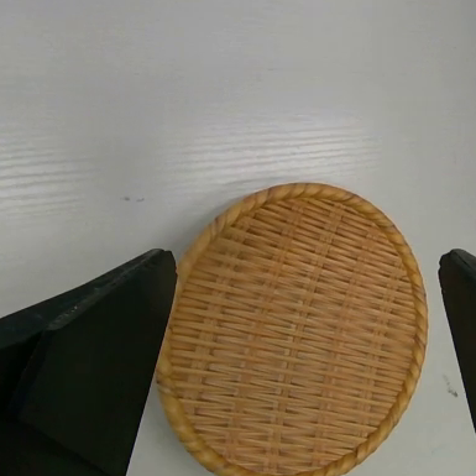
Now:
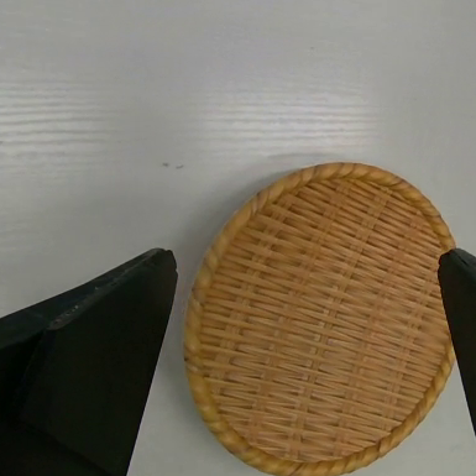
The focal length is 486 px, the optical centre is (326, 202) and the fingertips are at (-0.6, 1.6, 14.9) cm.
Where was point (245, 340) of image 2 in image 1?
[216, 360]
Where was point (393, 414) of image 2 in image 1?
[368, 421]
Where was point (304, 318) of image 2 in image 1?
[272, 334]
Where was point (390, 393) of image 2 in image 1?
[363, 400]
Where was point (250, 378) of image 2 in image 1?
[223, 397]
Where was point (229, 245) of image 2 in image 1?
[192, 269]
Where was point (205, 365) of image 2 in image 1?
[178, 386]
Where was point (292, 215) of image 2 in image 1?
[251, 236]
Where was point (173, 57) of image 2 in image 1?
[129, 98]
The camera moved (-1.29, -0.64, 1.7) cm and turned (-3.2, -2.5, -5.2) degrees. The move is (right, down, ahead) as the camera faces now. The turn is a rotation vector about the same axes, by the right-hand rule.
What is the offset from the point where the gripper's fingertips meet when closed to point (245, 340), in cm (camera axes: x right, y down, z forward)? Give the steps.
Match in image 1: (216, 360)
Lens distortion: small
Without the rotation = (216, 360) rotated by (3.2, 2.5, 5.2) degrees = (227, 320)
Disparity in y = 320 - 340 = -20 px
Pixels from centre = 320 - 202 = 118 px
Depth = (focal length * move down - pixels from centre * move ahead) / disparity = (486 * (-0.64) - 118 * 1.7) / (-20) = (-311.04 - 200.6) / (-20) = -511.64 / (-20) = 25.6 cm
Right of the camera = (x - centre x) * depth / focal length = (245 - 326) * 25.6 / 486 = -4.3 cm
Down from the camera = (y - centre y) * depth / focal length = (340 - 202) * 25.6 / 486 = 7.3 cm
Offset = (right, down, depth) - fingertips = (-4.3, 7.3, 25.6) - (-0.6, 1.6, 14.9) = (-3.7, 5.7, 10.7) cm
Between the fingers? no
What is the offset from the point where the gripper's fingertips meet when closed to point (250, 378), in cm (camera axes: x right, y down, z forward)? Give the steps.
Match in image 1: (223, 397)
Lens distortion: small
Without the rotation = (223, 397) rotated by (3.2, 2.5, 5.2) degrees = (231, 356)
Disparity in y = 356 - 378 = -22 px
Pixels from centre = 356 - 202 = 154 px
Depth = (focal length * move down - pixels from centre * move ahead) / disparity = (486 * (-0.64) - 154 * 1.7) / (-22) = (-311.04 - 261.8) / (-22) = -572.84 / (-22) = 26.0 cm
Right of the camera = (x - centre x) * depth / focal length = (250 - 326) * 26.0 / 486 = -4.1 cm
Down from the camera = (y - centre y) * depth / focal length = (378 - 202) * 26.0 / 486 = 9.4 cm
Offset = (right, down, depth) - fingertips = (-4.1, 9.4, 26.0) - (-0.6, 1.6, 14.9) = (-3.5, 7.8, 11.1) cm
Between the fingers? no
